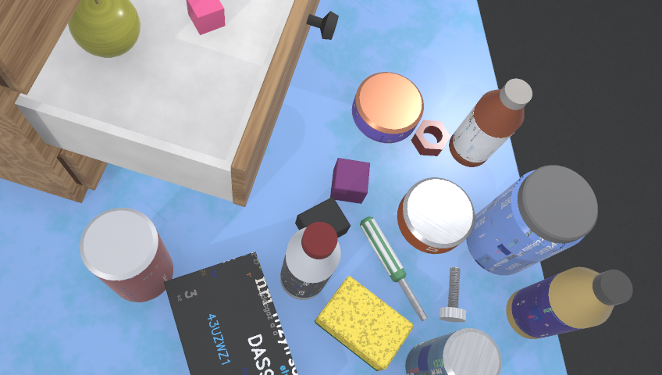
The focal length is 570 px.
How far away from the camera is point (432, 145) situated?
0.69 meters

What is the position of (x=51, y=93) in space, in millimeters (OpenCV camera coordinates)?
(-266, -90, 540)

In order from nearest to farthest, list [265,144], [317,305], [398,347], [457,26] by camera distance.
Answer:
[265,144], [398,347], [317,305], [457,26]

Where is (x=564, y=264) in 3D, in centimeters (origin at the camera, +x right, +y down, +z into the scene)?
(67.8, 22.3, 164.3)

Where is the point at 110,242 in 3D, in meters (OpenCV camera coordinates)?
(-0.192, 0.048, 0.493)

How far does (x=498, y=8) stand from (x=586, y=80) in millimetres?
381

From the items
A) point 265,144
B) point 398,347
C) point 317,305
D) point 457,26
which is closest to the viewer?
point 265,144

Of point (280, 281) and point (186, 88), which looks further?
point (280, 281)

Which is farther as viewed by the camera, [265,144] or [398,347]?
[398,347]

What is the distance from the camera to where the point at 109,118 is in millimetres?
539

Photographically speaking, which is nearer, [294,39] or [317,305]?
[294,39]

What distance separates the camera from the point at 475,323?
63.8cm

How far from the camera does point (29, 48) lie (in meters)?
0.41

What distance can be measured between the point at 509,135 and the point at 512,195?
0.332 ft

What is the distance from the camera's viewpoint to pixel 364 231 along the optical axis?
0.65 m

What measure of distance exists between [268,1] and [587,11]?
1.75 metres

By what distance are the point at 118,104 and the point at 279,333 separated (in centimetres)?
27.4

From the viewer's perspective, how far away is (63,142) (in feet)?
1.67

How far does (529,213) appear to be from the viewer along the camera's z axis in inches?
20.89

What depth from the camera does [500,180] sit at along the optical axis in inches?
27.82

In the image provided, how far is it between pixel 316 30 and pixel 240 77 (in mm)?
211

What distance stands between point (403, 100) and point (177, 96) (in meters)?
0.27

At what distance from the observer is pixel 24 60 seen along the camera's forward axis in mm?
410
